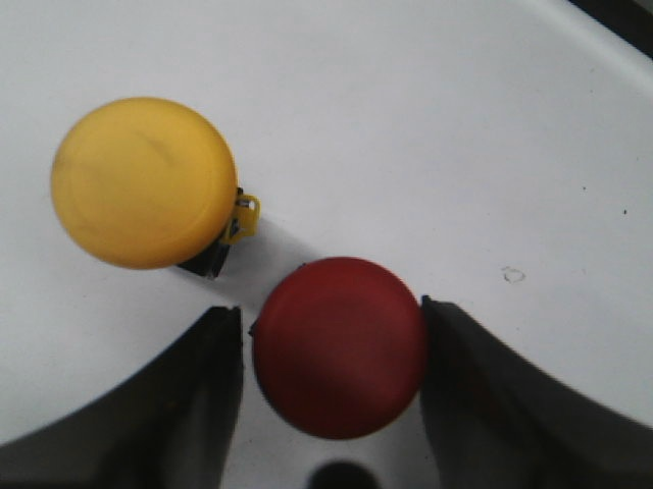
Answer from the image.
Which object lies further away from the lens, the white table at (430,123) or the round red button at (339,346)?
the white table
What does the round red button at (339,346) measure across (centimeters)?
3.8 centimeters
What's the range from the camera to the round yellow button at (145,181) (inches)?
4.2 inches
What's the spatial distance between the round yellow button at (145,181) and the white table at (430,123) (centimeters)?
12.7 centimeters
